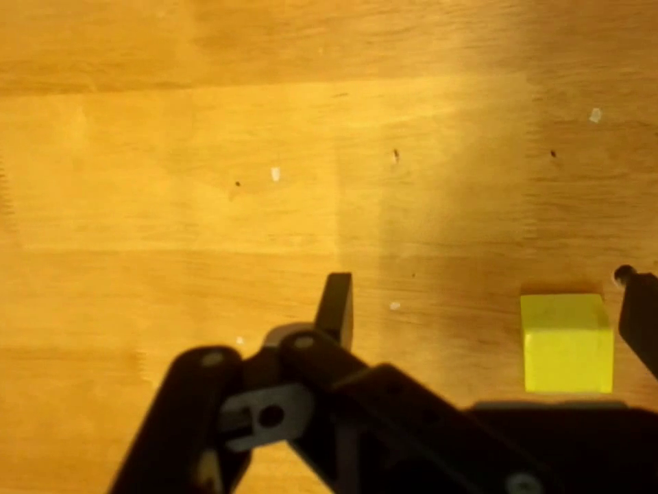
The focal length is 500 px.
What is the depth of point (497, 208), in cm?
21.7
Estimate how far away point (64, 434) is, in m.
0.292
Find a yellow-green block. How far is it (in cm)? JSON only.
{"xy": [566, 326], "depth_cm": 19.6}
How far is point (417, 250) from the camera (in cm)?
22.8
